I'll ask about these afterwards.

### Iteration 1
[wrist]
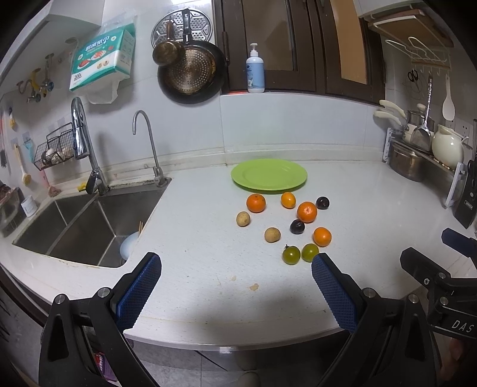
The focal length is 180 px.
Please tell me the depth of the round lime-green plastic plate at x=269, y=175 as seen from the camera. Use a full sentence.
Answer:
The camera sees the round lime-green plastic plate at x=269, y=175 at a depth of 53 cm.
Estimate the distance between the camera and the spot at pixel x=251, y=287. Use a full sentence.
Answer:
The spot at pixel x=251, y=287 has a depth from the camera of 23 cm.
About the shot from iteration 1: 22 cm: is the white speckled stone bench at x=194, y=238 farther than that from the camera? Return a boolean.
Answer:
True

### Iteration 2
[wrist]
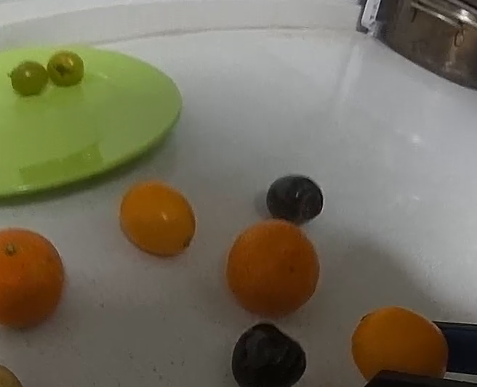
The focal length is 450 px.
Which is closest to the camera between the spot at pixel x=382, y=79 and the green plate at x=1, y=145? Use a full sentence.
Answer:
Of the spot at pixel x=382, y=79 and the green plate at x=1, y=145, nearest the camera position is the green plate at x=1, y=145.
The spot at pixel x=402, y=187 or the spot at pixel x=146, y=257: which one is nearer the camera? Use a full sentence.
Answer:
In the depth comparison of the spot at pixel x=402, y=187 and the spot at pixel x=146, y=257, the closer one is the spot at pixel x=146, y=257.

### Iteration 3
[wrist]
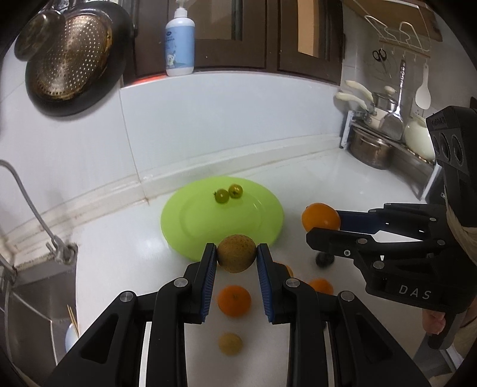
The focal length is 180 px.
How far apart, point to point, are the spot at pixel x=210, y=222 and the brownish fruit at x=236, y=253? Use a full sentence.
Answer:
As the crow flies, the spot at pixel x=210, y=222 to the brownish fruit at x=236, y=253 is 22 cm.

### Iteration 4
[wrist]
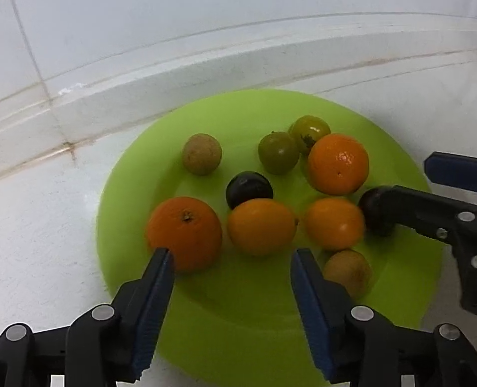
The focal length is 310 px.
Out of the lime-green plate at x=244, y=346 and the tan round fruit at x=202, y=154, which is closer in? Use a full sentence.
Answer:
The lime-green plate at x=244, y=346 and the tan round fruit at x=202, y=154 differ in depth, and the closer of them is the lime-green plate.
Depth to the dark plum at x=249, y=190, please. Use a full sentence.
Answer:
The distance from the camera to the dark plum at x=249, y=190 comes out to 18 cm.
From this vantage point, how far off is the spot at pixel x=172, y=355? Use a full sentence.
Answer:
The spot at pixel x=172, y=355 appears at a camera distance of 13 cm.
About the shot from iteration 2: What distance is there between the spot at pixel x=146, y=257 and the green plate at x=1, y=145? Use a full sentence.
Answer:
The distance from the spot at pixel x=146, y=257 to the green plate at x=1, y=145 is 13 cm.
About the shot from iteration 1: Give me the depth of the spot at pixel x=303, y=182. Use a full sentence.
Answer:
The spot at pixel x=303, y=182 appears at a camera distance of 48 cm.
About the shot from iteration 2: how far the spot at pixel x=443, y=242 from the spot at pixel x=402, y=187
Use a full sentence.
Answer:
A string stretched from the spot at pixel x=443, y=242 to the spot at pixel x=402, y=187 would measure 6 cm.
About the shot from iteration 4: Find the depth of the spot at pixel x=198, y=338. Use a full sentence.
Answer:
Seen from the camera, the spot at pixel x=198, y=338 lies at a depth of 14 cm.
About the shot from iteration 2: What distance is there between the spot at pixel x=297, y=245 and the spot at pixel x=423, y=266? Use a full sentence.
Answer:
From the spot at pixel x=297, y=245 to the spot at pixel x=423, y=266 it is 11 cm.
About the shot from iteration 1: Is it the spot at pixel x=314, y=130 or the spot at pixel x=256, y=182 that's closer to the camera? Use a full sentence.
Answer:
Between the spot at pixel x=314, y=130 and the spot at pixel x=256, y=182, the lens is nearest to the spot at pixel x=256, y=182.
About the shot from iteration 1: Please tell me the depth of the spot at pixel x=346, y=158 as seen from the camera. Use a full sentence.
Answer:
The camera is separated from the spot at pixel x=346, y=158 by 63 cm.
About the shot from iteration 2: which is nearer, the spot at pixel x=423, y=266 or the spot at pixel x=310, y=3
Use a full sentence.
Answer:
Looking at the spot at pixel x=423, y=266 and the spot at pixel x=310, y=3, what sits nearer the lens is the spot at pixel x=423, y=266.
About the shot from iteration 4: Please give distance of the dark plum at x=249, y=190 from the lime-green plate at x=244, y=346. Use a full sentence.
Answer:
Measured in 3D, the distance from the dark plum at x=249, y=190 to the lime-green plate at x=244, y=346 is 9 cm.
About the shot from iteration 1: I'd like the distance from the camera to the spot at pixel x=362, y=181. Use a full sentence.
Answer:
The spot at pixel x=362, y=181 sits 47 cm from the camera.
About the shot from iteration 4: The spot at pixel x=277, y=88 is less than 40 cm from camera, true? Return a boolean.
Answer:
True
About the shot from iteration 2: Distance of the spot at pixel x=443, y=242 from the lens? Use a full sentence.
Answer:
The spot at pixel x=443, y=242 lies at roughly 27 cm from the camera.
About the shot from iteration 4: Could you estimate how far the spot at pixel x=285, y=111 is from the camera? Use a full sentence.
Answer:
The distance from the camera to the spot at pixel x=285, y=111 comes out to 23 cm.
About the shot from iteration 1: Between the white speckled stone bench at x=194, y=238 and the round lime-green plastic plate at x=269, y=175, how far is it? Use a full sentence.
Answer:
A straight line from the round lime-green plastic plate at x=269, y=175 to the white speckled stone bench at x=194, y=238 would be 30 cm long.
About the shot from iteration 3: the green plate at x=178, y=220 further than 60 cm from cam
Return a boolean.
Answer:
False
